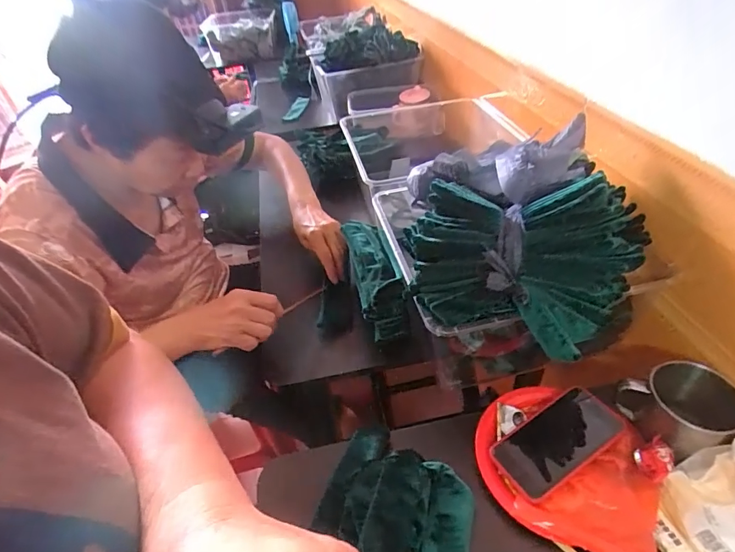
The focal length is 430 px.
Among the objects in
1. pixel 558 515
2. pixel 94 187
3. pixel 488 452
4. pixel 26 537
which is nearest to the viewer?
pixel 26 537

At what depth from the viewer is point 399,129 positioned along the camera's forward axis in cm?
107.3

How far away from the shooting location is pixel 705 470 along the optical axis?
16.16 inches

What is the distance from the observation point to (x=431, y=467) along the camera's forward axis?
0.449 metres

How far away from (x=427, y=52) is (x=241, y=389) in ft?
3.215

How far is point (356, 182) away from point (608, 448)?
0.747 meters

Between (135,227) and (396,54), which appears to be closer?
(135,227)

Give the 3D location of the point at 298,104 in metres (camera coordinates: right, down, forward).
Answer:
(-0.208, -0.516, 1.292)

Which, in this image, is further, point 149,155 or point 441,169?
point 149,155

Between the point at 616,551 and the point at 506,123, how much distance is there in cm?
76.9

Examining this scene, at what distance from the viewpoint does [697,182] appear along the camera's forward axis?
0.431 meters

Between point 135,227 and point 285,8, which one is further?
point 285,8

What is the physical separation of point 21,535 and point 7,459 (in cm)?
2.7

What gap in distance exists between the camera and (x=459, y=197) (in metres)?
0.438

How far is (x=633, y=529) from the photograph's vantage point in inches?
15.27

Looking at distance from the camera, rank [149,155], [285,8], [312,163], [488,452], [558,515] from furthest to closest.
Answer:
[285,8]
[312,163]
[149,155]
[488,452]
[558,515]

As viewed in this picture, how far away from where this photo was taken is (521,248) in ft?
1.358

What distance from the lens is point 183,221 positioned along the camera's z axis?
84.3cm

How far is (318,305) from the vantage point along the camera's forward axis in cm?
65.4

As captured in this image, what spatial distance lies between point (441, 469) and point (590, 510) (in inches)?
5.59

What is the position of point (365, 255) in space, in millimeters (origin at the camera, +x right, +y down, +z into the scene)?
(-3, -29, 622)

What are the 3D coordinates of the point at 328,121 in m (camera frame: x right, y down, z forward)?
(-0.118, -0.466, 1.289)

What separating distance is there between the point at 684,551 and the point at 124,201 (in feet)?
2.727
